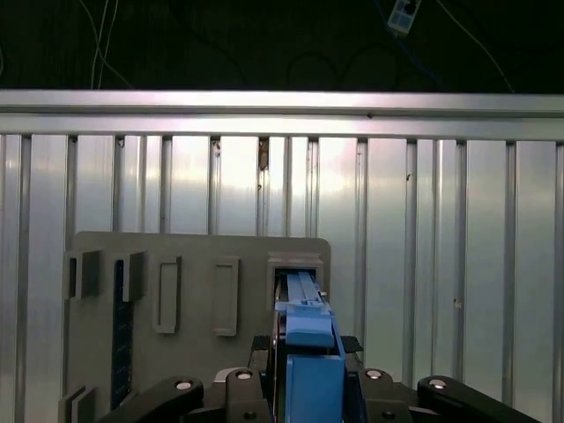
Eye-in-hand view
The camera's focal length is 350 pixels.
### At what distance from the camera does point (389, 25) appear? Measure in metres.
1.108 m, roughly.

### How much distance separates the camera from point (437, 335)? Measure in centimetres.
That's 27.9 cm.

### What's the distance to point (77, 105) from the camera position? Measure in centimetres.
I'd say 28.7 cm.

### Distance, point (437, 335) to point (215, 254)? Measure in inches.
It's about 7.5 in.

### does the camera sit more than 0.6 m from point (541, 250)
no

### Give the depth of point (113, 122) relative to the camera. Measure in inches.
Roughly 11.4 in.

